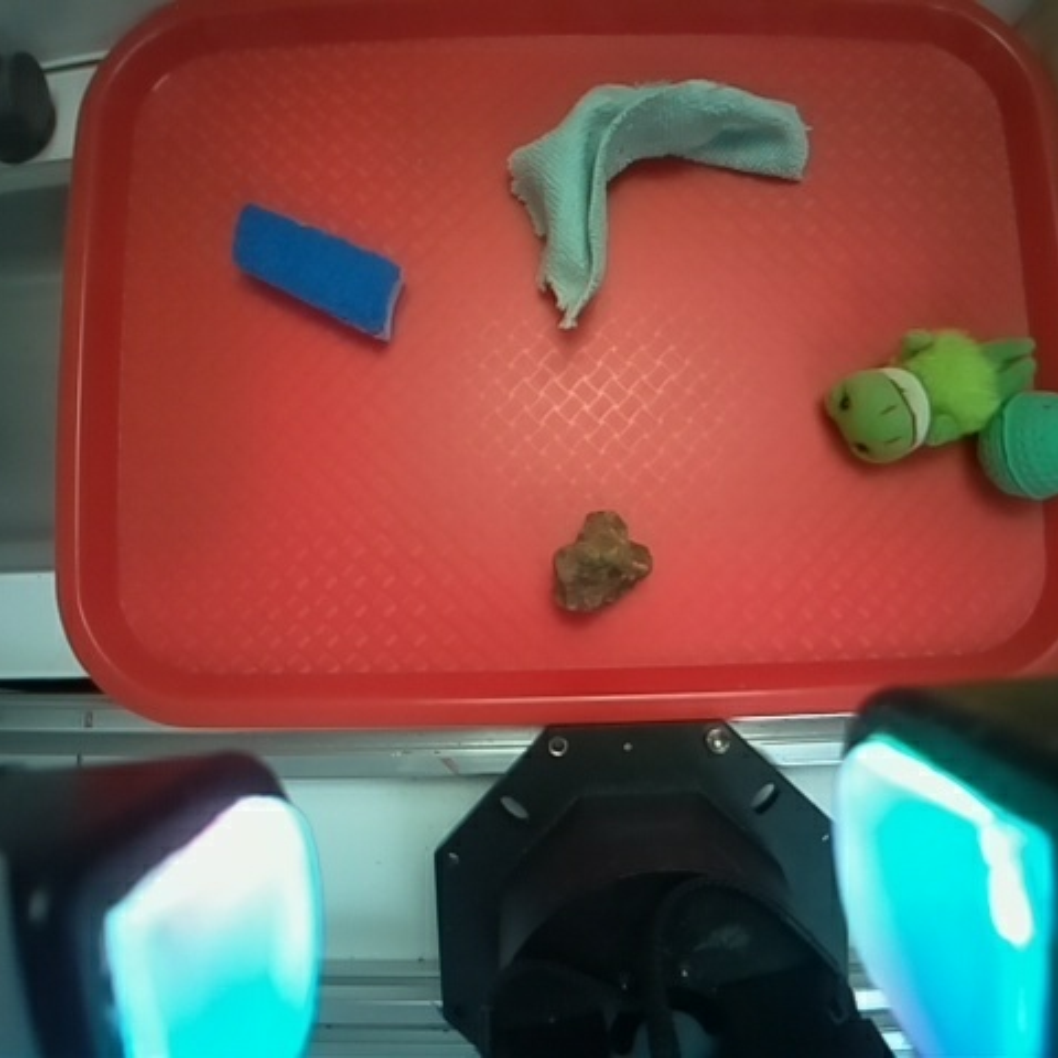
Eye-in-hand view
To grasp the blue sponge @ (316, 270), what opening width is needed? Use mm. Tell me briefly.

The real-world width of the blue sponge @ (316, 270) is close to 27 mm.

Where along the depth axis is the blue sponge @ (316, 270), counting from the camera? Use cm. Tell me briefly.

The camera sees the blue sponge @ (316, 270) at a depth of 26.6 cm.

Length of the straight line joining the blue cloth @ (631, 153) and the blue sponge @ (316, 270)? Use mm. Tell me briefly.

A string stretched from the blue cloth @ (631, 153) to the blue sponge @ (316, 270) would measure 126 mm.

